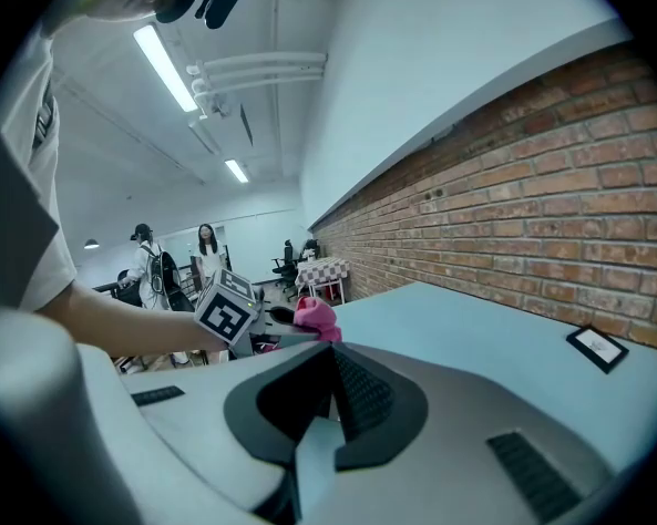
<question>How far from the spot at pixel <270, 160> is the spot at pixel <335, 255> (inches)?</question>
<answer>119.8 in.</answer>
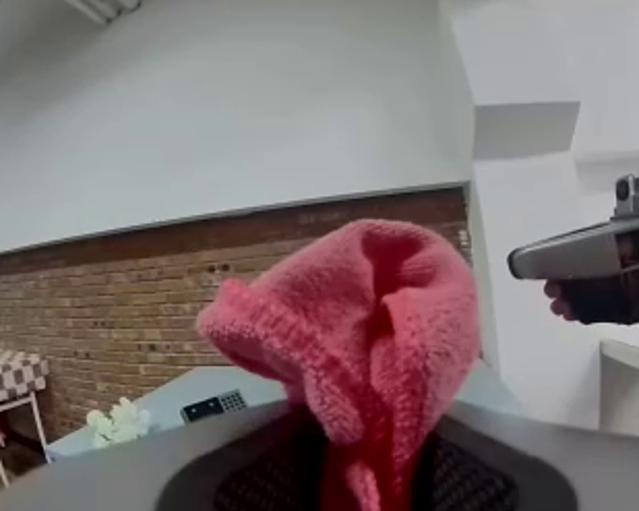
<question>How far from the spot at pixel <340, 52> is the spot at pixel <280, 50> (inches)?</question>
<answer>10.7 in.</answer>
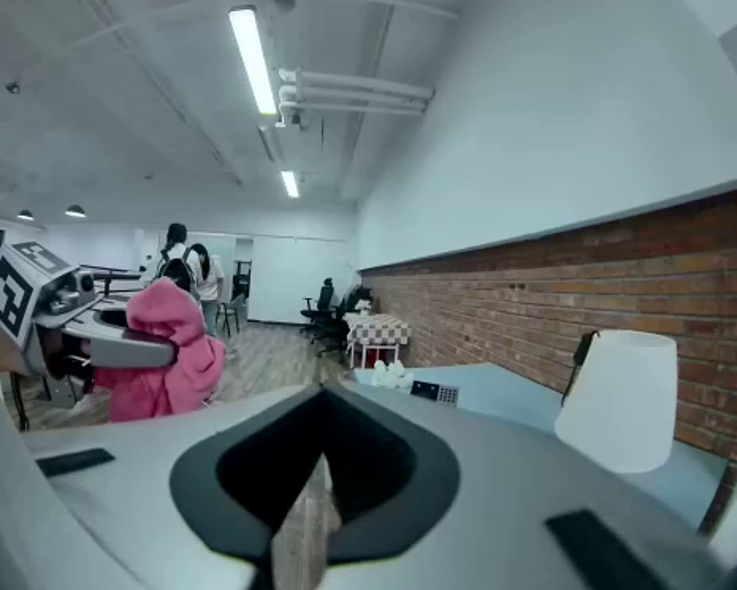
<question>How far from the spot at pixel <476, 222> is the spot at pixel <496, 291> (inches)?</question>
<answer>16.2 in.</answer>
